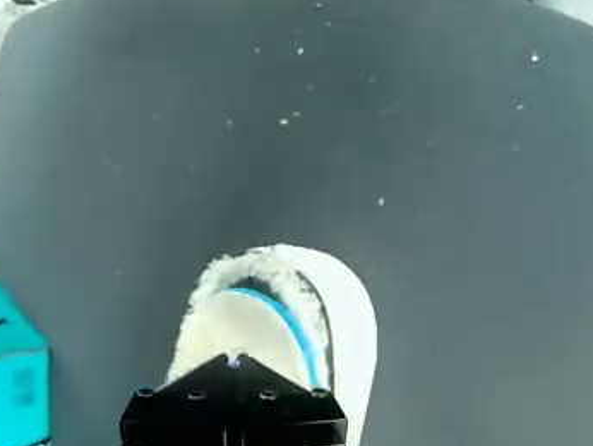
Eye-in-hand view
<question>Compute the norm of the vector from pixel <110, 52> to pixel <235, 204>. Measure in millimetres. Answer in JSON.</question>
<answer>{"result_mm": 190}</answer>
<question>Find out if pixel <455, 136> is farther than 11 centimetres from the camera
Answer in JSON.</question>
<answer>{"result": true}</answer>
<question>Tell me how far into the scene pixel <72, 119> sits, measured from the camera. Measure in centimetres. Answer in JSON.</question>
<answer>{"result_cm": 26.8}</answer>
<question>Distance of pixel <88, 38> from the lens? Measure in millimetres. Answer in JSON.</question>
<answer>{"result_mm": 270}</answer>
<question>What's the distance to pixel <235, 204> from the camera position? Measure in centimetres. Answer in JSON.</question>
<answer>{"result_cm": 19.6}</answer>
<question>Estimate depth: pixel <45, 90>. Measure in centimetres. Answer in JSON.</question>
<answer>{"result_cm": 29.9}</answer>
